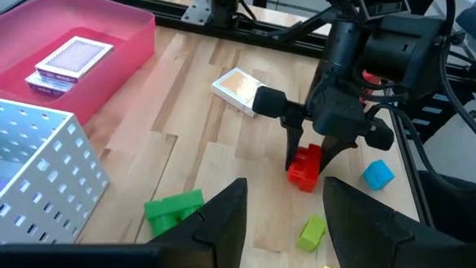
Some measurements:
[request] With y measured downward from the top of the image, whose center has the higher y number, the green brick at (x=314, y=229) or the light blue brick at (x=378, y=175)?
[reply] The green brick
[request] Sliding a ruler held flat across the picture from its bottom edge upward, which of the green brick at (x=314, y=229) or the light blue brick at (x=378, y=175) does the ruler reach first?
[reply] The green brick
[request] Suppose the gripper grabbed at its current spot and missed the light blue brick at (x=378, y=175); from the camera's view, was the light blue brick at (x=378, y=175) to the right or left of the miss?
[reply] Right
